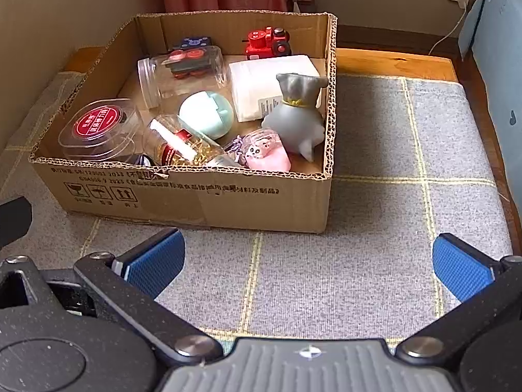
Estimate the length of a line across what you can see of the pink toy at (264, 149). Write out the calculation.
Physical size ≈ 3.7 cm
Opposite edges: (242, 148), (285, 150)
Apparent size = √((285 - 242)² + (150 - 148)²) = 43 px
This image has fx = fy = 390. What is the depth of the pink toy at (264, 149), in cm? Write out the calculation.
Depth = focal length · physical size / apparent size = 390 · 3.7 / 43 = 33.6 cm
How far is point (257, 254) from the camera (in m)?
0.305
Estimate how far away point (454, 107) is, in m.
0.438
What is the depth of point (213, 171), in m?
0.260
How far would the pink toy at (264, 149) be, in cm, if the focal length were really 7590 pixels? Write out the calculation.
Depth = focal length · physical size / apparent size = 7590 · 3.7 / 43 = 653.1 cm
